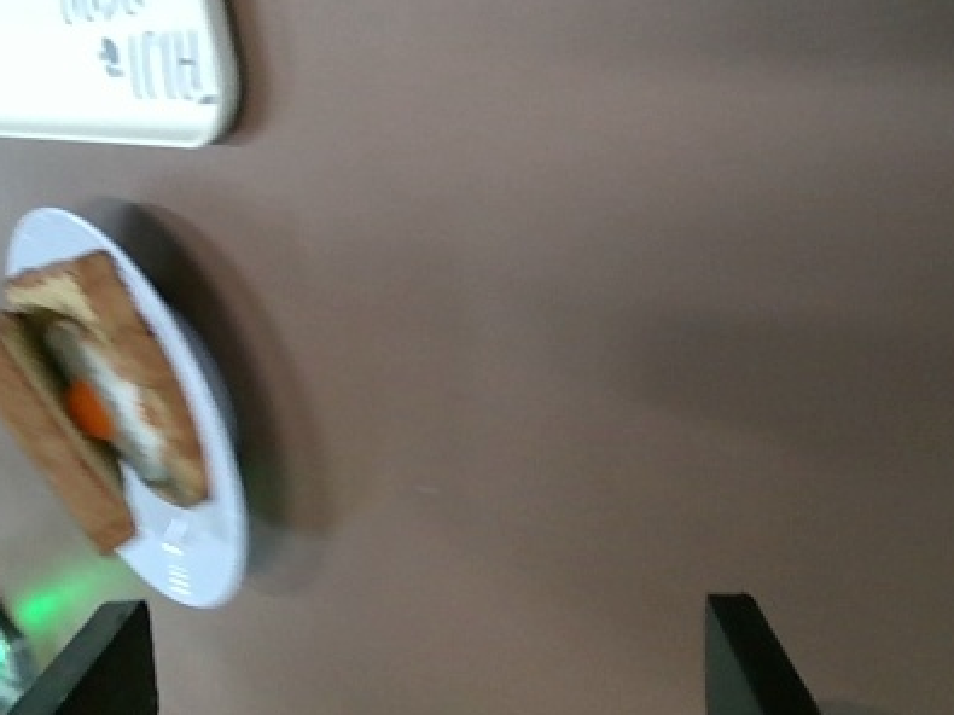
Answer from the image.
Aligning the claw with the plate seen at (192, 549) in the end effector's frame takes 14.2 centimeters to the left and 12.1 centimeters down.
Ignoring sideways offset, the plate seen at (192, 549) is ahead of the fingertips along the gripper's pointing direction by 30.7 centimeters.
